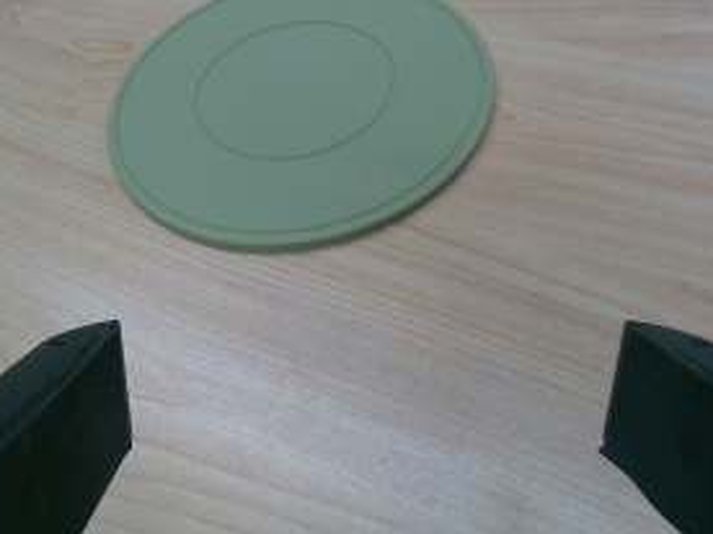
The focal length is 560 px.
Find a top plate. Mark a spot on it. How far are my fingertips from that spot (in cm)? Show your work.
Where the fingertips would meet: at (363, 341), depth ~ 11.2 cm
Top plate: at (303, 109), depth ~ 22.9 cm
Ahead = object depth - fingertip depth = 22.9 - 11.2 = 11.7 cm
Right of the fingertips ~ -1.5 cm
Down from the fingertips ~ -8.8 cm
Distance = sqrt(ahead**2 + right**2 + down**2) = sqrt(11.7**2 + (-1.5)**2 + (-8.8)**2) = 14.7 cm
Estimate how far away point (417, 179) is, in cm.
20.2
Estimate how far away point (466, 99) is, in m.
0.217
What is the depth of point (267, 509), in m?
0.158
